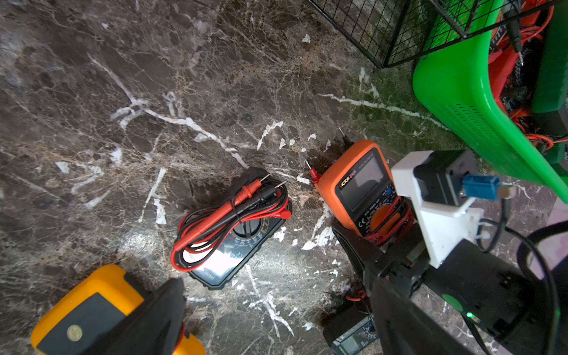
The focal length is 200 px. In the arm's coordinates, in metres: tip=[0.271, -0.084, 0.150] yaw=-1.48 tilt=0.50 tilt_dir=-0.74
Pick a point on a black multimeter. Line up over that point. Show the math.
Black multimeter: at (230, 227)
Where the gripper would land: (239, 223)
Offset right in the picture: about -0.008 m
Offset up in the picture: about -0.002 m
Picture right, in the arm's axes = (cos(yaw), sin(yaw)) = (cos(-1.48), sin(-1.48)) = (0.091, -0.996)
Picture up, in the arm's axes = (-sin(yaw), cos(yaw)) = (0.996, 0.091)
Move = offset right * picture right + offset up * picture up = -0.008 * (0.091, -0.996) + (-0.002) * (0.996, 0.091) = (-0.003, 0.008) m
New position = tip + move = (0.271, -0.084) + (-0.003, 0.008) = (0.268, -0.076) m
Distance to move = sqrt((-0.003)^2 + 0.008^2) = 0.009 m
Lined up before the move (within 0.02 m)? 0.009 < 0.02, so yes
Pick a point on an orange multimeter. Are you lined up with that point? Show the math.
Orange multimeter: at (360, 190)
Where the gripper would land: (239, 223)
Offset right in the picture: about 0.136 m
Offset up in the picture: about 0.019 m
Picture right, in the arm's axes = (cos(yaw), sin(yaw)) = (cos(-1.48), sin(-1.48)) = (0.091, -0.996)
Picture up, in the arm's axes = (-sin(yaw), cos(yaw)) = (0.996, 0.091)
Move = offset right * picture right + offset up * picture up = 0.136 * (0.091, -0.996) + 0.019 * (0.996, 0.091) = (0.031, -0.134) m
New position = tip + move = (0.271, -0.084) + (0.031, -0.134) = (0.302, -0.218) m
Distance to move = sqrt(0.031^2 + (-0.134)^2) = 0.138 m
Lined up (within 0.02 m)? 0.138 >= 0.02, so no
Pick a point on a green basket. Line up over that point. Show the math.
Green basket: at (460, 101)
Where the gripper would land: (239, 223)
Offset right in the picture: about 0.253 m
Offset up in the picture: about 0.111 m
Picture right, in the arm's axes = (cos(yaw), sin(yaw)) = (cos(-1.48), sin(-1.48)) = (0.091, -0.996)
Picture up, in the arm's axes = (-sin(yaw), cos(yaw)) = (0.996, 0.091)
Move = offset right * picture right + offset up * picture up = 0.253 * (0.091, -0.996) + 0.111 * (0.996, 0.091) = (0.134, -0.242) m
New position = tip + move = (0.271, -0.084) + (0.134, -0.242) = (0.405, -0.326) m
Distance to move = sqrt(0.134^2 + (-0.242)^2) = 0.277 m
Lined up before the move (within 0.02 m)? 0.277 >= 0.02, so no
